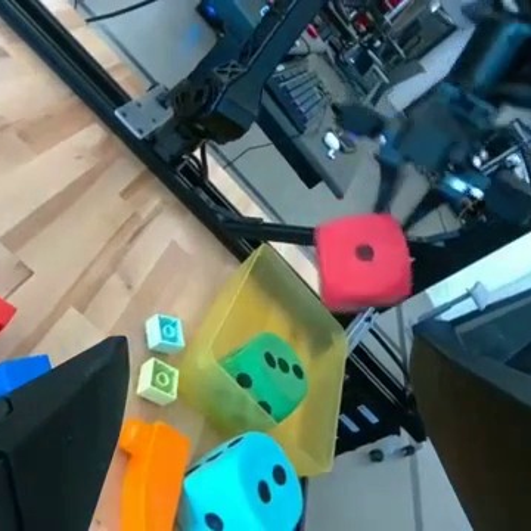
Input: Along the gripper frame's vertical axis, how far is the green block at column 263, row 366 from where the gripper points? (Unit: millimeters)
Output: 200 millimeters down
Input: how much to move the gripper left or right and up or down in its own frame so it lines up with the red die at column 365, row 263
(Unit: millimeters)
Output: 113 millimeters right, 89 millimeters down
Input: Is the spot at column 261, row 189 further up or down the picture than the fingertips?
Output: up
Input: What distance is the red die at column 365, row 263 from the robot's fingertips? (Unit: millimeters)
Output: approx. 351 millimeters
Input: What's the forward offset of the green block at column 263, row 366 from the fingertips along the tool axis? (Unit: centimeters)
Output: approx. 32.3 centimeters
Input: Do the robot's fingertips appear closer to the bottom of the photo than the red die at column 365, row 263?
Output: yes
